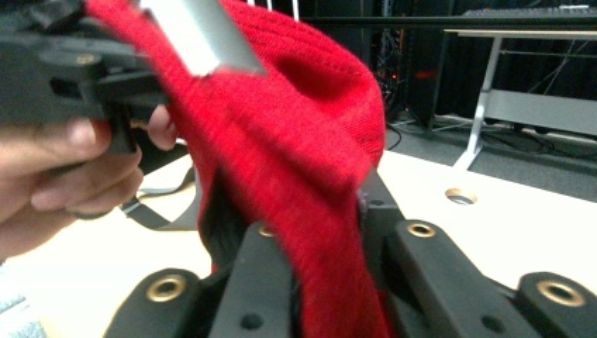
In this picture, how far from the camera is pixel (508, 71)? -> Somewhere near 1735 millimeters.
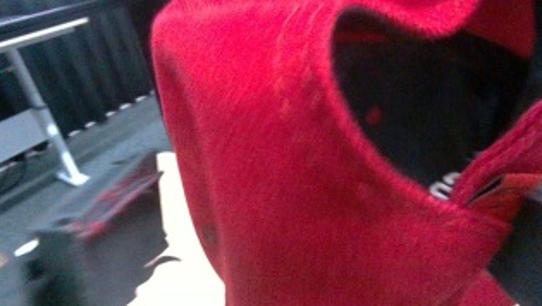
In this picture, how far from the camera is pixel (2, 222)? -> Somewhere near 1572 millimeters.
